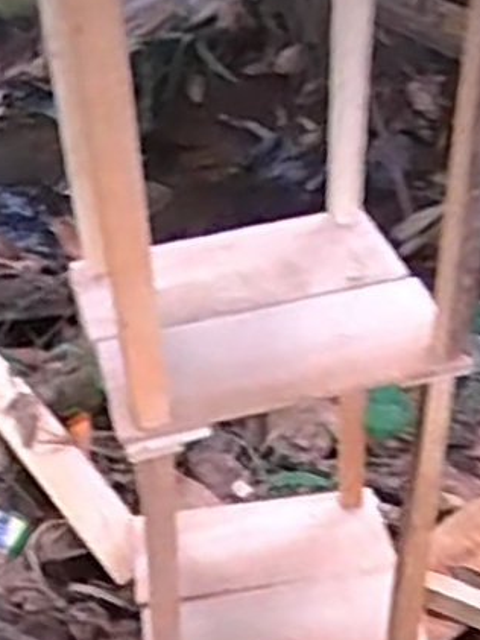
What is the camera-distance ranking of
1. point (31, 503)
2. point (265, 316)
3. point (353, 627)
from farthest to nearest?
1. point (31, 503)
2. point (353, 627)
3. point (265, 316)

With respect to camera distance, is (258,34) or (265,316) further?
(258,34)

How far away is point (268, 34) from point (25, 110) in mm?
661

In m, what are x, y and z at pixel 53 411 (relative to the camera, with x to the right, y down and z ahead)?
(-0.211, 0.103, 1.106)

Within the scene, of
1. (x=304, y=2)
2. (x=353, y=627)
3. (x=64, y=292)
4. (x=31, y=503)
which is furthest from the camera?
(x=304, y=2)

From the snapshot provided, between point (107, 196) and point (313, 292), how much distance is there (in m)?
0.23

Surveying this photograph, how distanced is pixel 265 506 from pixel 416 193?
3.943ft

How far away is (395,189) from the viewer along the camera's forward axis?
2.04 meters

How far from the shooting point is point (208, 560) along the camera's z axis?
36.56 inches

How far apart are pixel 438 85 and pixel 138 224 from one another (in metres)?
1.80

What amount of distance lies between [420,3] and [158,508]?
172.5 cm

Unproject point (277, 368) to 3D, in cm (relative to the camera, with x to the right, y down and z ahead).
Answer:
(2.6, 3.3, 67.0)

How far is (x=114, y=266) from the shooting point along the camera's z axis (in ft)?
1.87

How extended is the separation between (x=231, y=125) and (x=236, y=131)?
0.03m

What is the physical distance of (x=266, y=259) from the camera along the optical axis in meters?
0.77

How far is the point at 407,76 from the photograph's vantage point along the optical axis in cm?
224.2

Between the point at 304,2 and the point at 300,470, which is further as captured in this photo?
the point at 304,2

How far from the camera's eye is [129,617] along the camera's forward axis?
2.990ft

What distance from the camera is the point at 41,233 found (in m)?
1.97

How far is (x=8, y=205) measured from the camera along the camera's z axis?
2.11 m

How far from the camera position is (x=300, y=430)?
1.16 m

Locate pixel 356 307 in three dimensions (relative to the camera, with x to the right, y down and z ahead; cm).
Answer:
(8.4, -0.9, 70.8)
